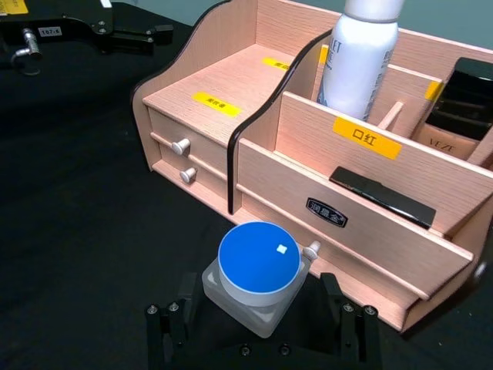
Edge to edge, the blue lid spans 2 inches.
